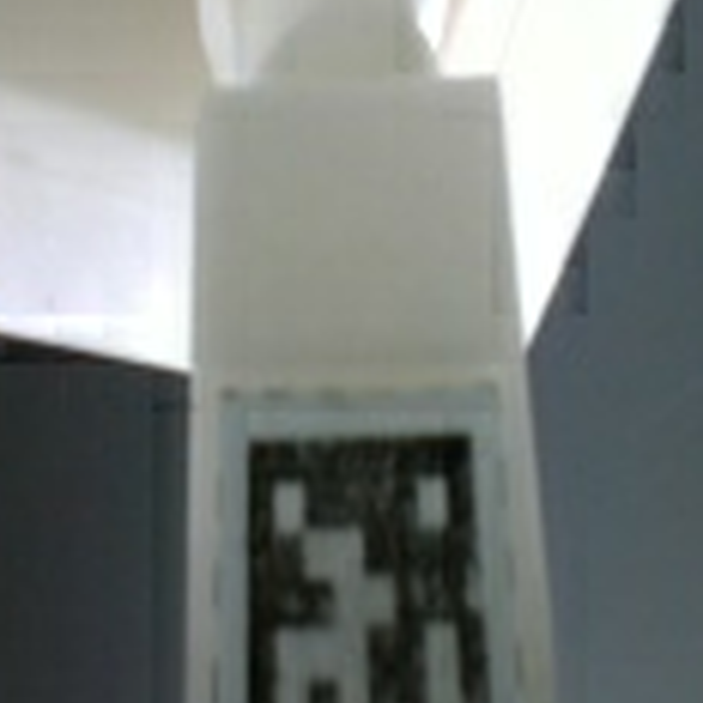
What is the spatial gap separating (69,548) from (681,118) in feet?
0.453

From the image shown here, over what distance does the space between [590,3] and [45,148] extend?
0.074m

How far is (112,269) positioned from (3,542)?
0.292ft

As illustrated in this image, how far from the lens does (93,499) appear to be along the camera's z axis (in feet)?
0.679

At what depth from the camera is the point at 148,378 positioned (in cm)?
19.3

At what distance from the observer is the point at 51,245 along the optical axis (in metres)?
0.134

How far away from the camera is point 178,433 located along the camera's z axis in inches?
7.94

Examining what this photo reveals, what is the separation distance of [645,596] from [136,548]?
0.432ft

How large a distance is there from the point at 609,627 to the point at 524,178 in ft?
0.446

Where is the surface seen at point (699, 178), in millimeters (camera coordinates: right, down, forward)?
(68, -19, 191)

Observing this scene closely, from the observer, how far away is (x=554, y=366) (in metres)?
0.209

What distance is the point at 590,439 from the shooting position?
0.222 metres

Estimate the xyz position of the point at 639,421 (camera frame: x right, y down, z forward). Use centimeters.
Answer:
(6.5, 0.9, 22.1)

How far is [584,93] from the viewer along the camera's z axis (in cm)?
13.7

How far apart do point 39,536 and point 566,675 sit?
14.3 cm

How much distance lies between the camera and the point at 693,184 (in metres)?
0.191

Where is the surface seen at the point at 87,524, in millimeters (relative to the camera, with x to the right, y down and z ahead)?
(-59, 22, 210)

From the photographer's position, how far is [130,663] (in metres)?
0.236
